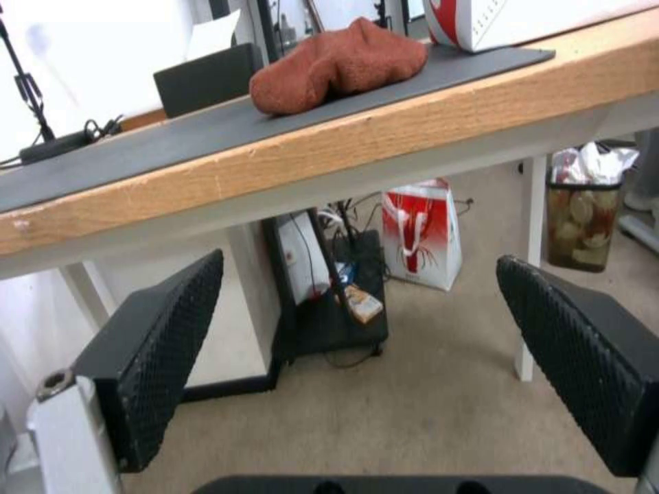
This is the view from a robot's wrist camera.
If you measured from the camera, would point [270, 172] or point [136, 366] be closer?
A: point [136, 366]
B: point [270, 172]
A
Need the closer of point [279, 324] and point [444, 25] to the camera.
A: point [279, 324]
B: point [444, 25]
B
From this vantage point, how far off is point [50, 81]?
A: 106 millimetres
B: 435 millimetres
C: 214 millimetres
D: 883 millimetres
D
Could you estimate how far point [86, 101] is from the camera?
A: 614 millimetres
B: 892 millimetres
B
Estimate the camera's range to point [20, 335].
A: 2259 millimetres
B: 1193 millimetres
C: 4279 millimetres
D: 630 millimetres
B
